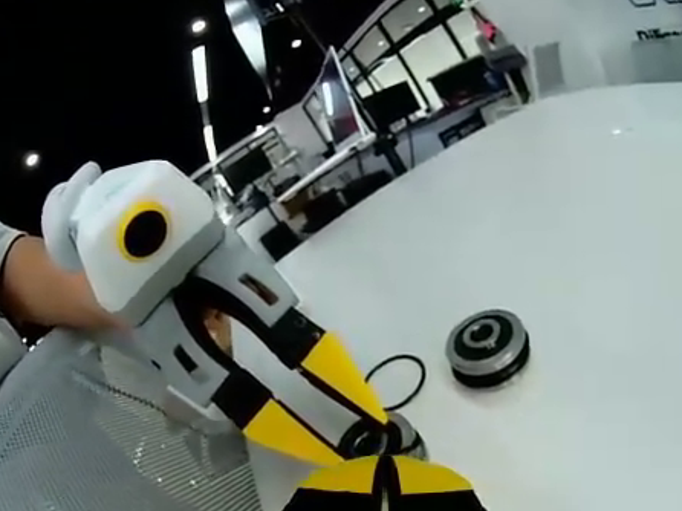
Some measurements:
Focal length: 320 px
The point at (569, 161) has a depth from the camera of 307 mm.
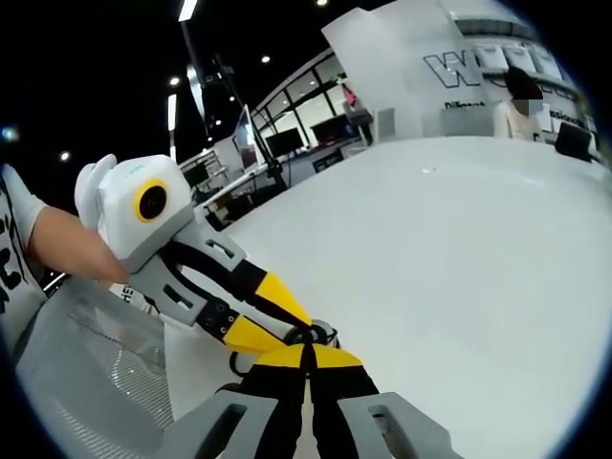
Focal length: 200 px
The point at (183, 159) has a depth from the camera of 3248 mm.
